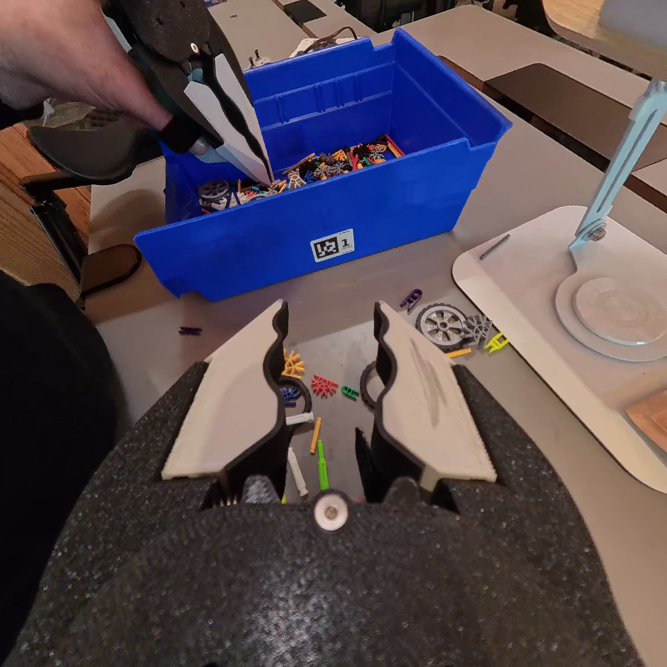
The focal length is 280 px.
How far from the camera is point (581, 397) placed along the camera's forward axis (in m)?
0.20

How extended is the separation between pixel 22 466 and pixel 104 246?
0.932 feet

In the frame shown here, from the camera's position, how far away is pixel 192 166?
0.34m

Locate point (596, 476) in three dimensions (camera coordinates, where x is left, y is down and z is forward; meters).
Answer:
(-0.173, 0.094, 0.184)

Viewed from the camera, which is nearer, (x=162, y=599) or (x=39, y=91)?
(x=162, y=599)

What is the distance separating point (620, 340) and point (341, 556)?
0.27 metres

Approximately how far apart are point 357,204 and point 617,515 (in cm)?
27.2

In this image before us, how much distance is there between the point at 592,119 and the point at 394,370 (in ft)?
1.59

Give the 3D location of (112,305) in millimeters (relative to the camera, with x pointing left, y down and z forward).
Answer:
(241, -30, 304)

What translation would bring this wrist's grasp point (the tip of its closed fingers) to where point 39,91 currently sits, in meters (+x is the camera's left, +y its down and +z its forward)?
(0.227, -0.171, 0.063)

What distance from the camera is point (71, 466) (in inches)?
7.66

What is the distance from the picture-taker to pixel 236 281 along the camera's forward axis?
0.27m

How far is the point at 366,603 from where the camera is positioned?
41 millimetres

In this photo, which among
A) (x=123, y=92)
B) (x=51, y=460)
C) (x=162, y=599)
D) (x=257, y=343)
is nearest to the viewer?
(x=162, y=599)

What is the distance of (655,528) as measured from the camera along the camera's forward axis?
0.553ft

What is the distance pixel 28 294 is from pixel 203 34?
0.807 ft

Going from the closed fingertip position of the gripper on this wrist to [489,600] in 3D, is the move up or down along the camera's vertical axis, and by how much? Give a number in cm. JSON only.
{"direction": "down", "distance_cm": 5.4}

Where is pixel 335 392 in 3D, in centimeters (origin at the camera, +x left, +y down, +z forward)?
(-0.1, 4.8, 23.0)

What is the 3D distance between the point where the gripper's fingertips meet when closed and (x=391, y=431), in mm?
92

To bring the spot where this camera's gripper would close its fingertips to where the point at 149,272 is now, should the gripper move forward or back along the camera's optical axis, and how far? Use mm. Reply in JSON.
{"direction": "forward", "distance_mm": 168}

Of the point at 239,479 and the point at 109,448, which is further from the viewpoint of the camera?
the point at 109,448

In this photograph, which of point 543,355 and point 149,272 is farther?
point 149,272

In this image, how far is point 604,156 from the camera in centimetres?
31.8

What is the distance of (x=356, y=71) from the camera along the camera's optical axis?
0.32m

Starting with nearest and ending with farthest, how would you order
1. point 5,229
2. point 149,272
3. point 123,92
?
point 123,92 → point 149,272 → point 5,229

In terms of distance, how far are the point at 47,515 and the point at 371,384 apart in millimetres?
228

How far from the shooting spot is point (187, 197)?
12.84 inches
